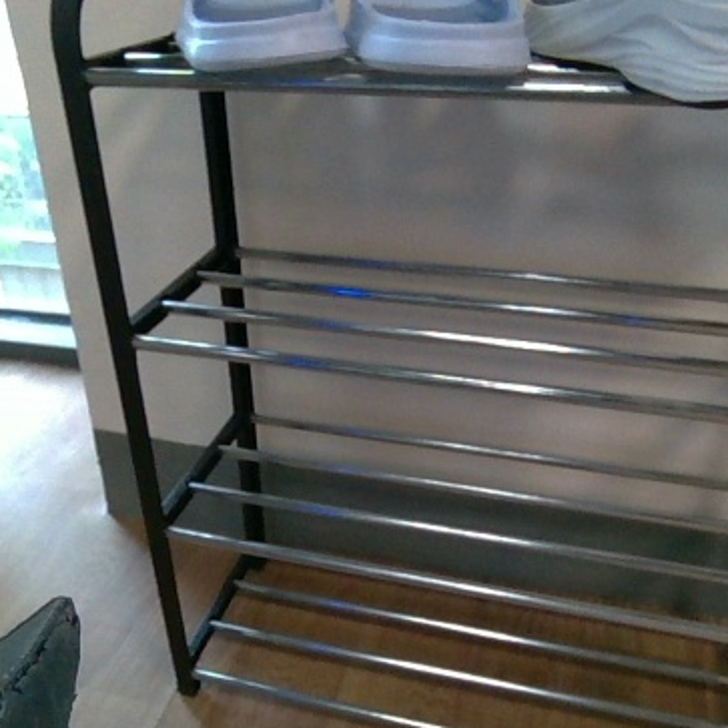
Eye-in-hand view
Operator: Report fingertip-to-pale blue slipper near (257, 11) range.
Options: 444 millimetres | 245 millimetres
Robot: 444 millimetres
